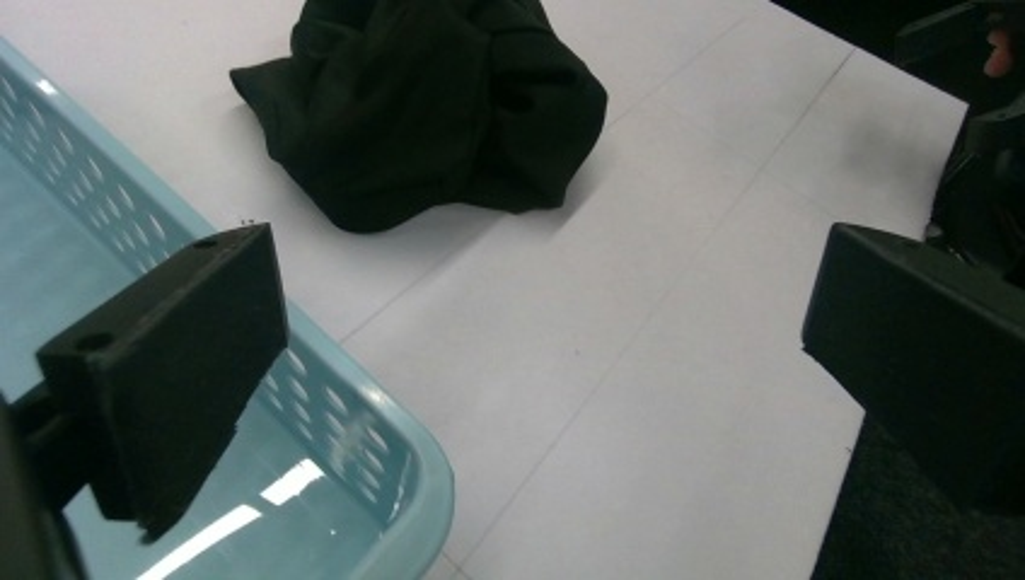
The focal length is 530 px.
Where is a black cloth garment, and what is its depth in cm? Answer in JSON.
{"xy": [429, 105], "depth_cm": 21.7}
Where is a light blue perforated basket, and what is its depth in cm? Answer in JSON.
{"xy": [322, 503], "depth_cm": 17.9}
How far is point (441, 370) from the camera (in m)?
0.219
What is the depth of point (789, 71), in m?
0.435
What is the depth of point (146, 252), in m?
0.174
